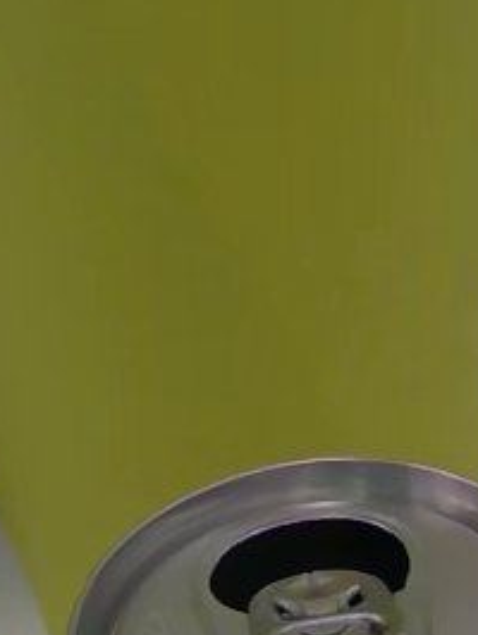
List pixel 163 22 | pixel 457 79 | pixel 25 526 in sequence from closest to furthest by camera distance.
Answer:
pixel 163 22
pixel 457 79
pixel 25 526

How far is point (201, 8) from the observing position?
0.178m

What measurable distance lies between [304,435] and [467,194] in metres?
0.069

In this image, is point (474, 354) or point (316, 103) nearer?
point (316, 103)

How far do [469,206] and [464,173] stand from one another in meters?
0.010

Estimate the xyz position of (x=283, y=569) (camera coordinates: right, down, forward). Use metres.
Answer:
(0.005, 0.031, 0.111)

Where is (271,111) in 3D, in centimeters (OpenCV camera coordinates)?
(0.7, -4.0, 18.9)

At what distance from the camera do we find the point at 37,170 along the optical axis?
196 millimetres

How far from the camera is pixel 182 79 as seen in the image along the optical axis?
0.604 feet

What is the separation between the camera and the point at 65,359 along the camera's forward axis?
218 mm

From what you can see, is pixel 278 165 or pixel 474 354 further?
pixel 474 354

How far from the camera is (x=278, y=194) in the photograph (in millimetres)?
197

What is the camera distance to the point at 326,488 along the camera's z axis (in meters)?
0.117

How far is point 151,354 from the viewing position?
212mm

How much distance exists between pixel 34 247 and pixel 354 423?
84mm

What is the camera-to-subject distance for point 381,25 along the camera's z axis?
18.8cm

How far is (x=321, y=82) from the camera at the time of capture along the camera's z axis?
0.189 metres

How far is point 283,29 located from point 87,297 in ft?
0.228

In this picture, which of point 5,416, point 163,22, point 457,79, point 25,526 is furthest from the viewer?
point 25,526

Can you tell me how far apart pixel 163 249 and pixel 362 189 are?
4.4 centimetres

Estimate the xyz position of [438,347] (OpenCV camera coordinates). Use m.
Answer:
(0.051, 0.008, 0.234)

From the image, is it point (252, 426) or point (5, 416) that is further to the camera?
point (5, 416)

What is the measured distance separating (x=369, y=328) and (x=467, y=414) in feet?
0.189
